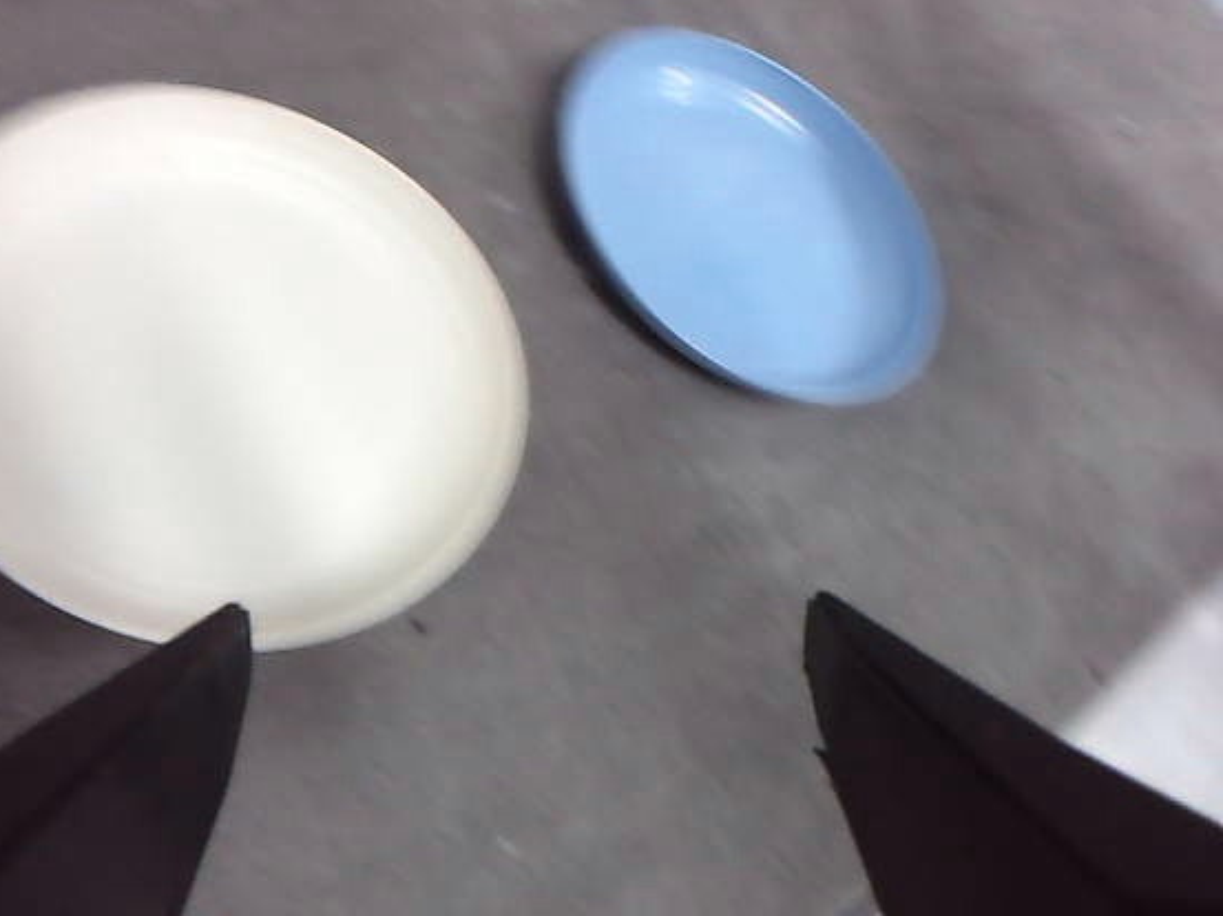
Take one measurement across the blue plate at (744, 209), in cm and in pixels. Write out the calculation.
Physical span ~ 21.5 cm
Edge pixels: (585, 55), (909, 379)
Span in the image = sqrt((909 - 585)**2 + (379 - 55)**2) = 458 px
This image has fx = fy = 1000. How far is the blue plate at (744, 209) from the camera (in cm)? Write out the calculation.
Depth = focal length * physical span / span in the image = 1000 * 21.5 / 458 = 46.9 cm
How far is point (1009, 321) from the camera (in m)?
0.555
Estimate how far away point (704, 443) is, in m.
0.429
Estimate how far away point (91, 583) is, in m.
0.295
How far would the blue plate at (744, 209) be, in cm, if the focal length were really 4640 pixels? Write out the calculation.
Depth = focal length * physical span / span in the image = 4640 * 21.5 / 458 = 217.8 cm
